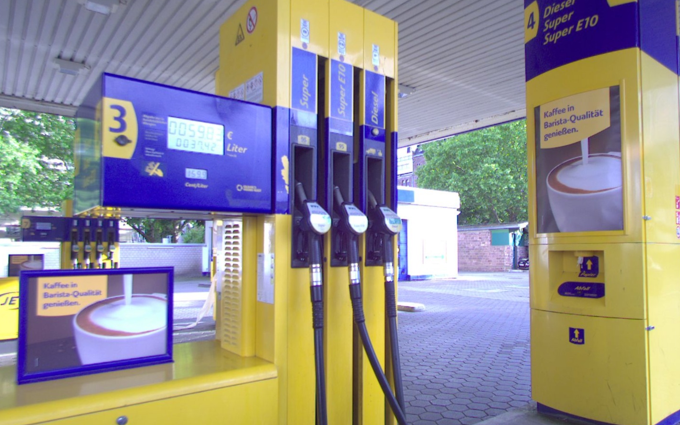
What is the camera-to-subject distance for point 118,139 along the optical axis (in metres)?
1.38

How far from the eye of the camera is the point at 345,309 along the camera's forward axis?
10412mm

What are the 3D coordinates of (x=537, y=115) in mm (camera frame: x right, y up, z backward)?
(1594, 750, -3774)

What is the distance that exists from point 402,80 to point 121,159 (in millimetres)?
989

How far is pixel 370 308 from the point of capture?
1066 cm

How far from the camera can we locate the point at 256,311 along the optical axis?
8.85 metres

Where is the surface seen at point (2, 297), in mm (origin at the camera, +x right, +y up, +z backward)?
(-4684, -1144, -6807)

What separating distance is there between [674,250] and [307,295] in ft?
42.4

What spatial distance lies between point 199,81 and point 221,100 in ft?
0.27

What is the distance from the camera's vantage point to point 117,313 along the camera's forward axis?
7618mm

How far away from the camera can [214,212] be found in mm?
1509

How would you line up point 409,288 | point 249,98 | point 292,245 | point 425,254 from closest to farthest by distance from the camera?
1. point 249,98
2. point 409,288
3. point 292,245
4. point 425,254

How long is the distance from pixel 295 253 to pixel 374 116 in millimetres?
19761

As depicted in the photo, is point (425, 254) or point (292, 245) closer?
point (292, 245)

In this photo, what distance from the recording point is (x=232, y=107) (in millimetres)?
1576

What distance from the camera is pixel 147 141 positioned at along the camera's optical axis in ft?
4.69

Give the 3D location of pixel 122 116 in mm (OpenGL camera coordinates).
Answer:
(-617, 262, -1395)

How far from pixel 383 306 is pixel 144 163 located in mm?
9848

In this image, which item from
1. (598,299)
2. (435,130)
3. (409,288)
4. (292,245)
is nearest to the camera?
(435,130)

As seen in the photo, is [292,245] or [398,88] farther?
[292,245]

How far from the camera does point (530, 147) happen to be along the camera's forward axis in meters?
3.81

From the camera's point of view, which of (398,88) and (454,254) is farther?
(454,254)

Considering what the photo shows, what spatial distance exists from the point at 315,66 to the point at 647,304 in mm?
15214
